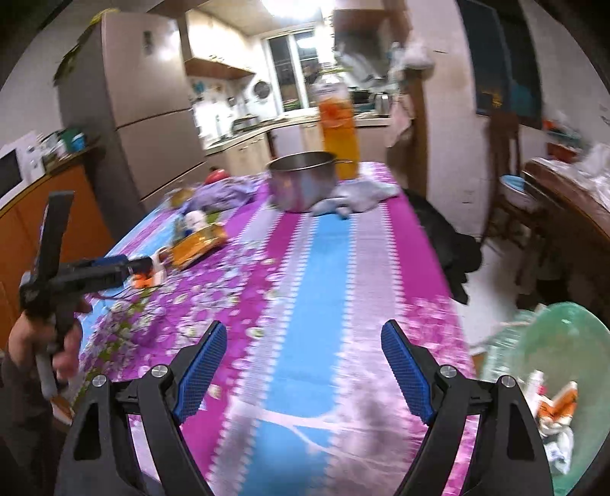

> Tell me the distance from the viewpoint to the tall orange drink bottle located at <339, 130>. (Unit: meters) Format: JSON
{"estimate_m": 0.472}
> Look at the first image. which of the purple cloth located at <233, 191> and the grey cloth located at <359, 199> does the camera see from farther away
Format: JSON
{"estimate": "purple cloth"}
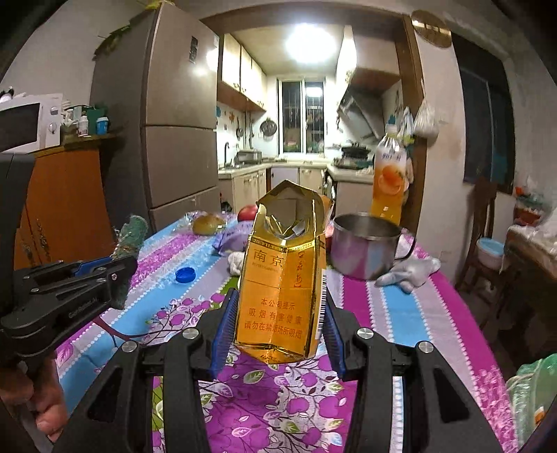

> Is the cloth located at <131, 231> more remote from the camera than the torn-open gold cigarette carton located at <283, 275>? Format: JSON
{"estimate": true}
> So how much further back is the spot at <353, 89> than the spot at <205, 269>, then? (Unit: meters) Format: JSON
{"estimate_m": 1.250}
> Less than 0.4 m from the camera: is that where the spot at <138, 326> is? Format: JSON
{"estimate": true}
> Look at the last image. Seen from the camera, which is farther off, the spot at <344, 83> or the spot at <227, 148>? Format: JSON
{"estimate": "spot at <227, 148>"}
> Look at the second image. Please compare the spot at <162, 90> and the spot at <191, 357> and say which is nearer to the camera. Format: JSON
{"estimate": "spot at <191, 357>"}
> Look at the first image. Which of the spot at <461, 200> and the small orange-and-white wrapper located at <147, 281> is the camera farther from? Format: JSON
{"estimate": "spot at <461, 200>"}
